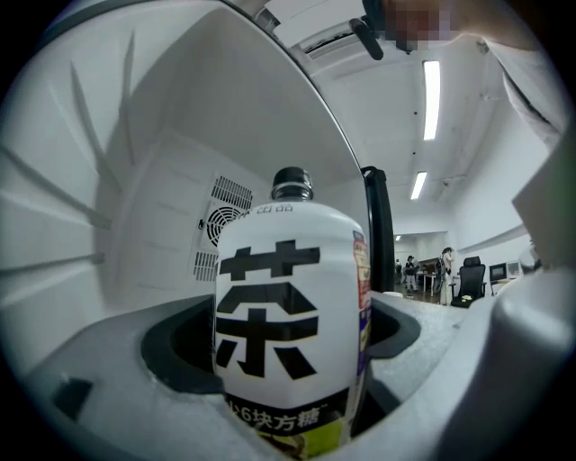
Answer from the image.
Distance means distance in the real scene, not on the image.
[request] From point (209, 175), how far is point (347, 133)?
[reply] around 116.6 inches
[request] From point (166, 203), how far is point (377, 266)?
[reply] around 14.6 inches
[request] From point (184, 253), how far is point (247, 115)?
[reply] around 8.9 inches
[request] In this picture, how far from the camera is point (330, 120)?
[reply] around 6.2 inches
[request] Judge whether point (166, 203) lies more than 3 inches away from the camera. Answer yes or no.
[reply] yes
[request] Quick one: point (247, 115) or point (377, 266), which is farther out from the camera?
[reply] point (377, 266)
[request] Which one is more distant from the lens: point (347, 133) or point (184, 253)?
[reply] point (347, 133)
